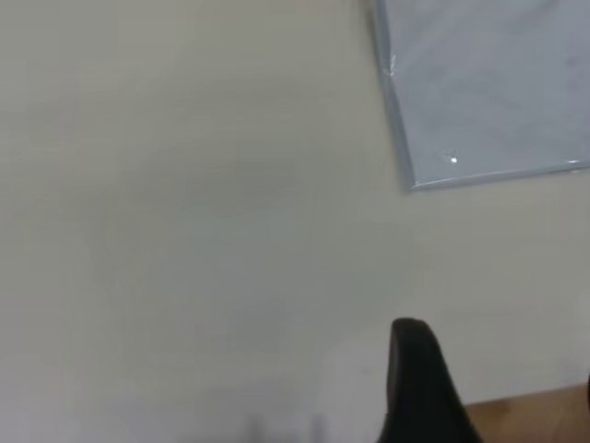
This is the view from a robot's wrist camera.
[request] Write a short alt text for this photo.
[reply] A shiny grey plastic item lies on a pale tabletop, with a dark gripper finger at the bottom of the view.
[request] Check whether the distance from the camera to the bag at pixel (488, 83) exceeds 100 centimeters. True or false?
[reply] false
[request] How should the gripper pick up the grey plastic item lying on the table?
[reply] Pinch it gently by an edge, since it looks thin and flat against the surface.
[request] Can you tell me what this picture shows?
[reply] It shows a mostly bare, pale tabletop with a glossy grey plastic item at the upper right, a black gripper finger at the bottom, and a brown area beyond the table's edge at the lower right.
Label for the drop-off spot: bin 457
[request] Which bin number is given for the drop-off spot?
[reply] The drop-off spot is bin 457.
